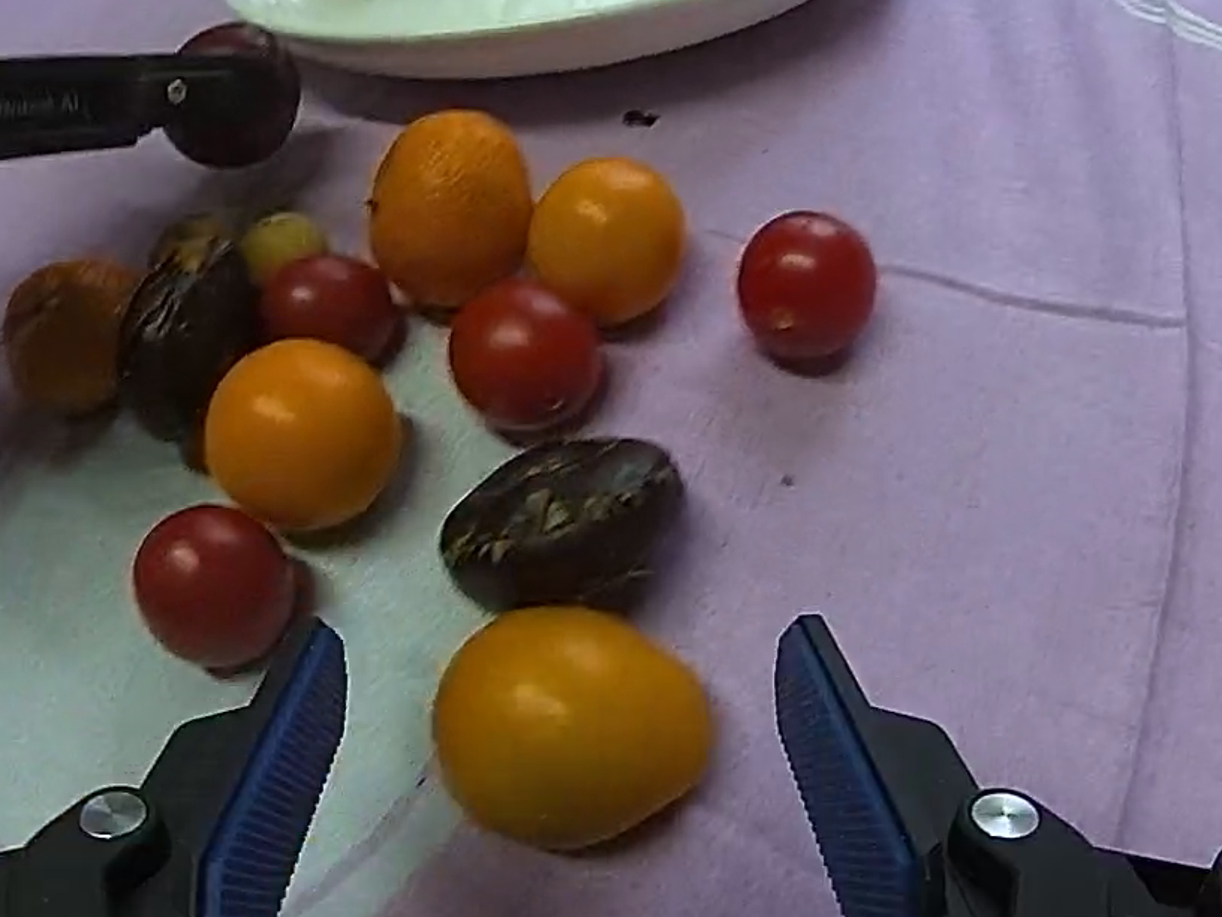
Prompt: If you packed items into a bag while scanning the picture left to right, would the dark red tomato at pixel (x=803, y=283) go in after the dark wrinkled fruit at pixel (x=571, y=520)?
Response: Yes

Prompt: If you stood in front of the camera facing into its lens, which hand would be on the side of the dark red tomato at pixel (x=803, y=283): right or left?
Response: Left

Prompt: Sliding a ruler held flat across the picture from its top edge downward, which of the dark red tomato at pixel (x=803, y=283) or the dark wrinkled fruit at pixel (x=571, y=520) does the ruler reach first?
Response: The dark red tomato

